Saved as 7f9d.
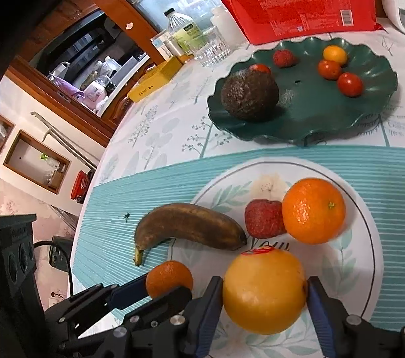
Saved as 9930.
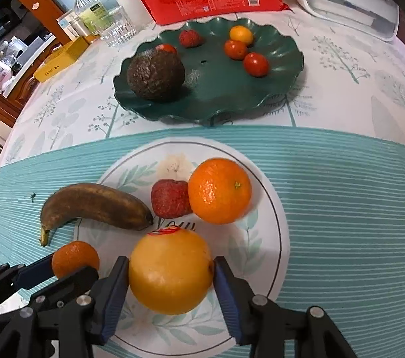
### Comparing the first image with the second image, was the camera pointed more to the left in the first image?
yes

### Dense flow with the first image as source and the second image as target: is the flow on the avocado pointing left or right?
left

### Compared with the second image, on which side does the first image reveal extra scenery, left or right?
left

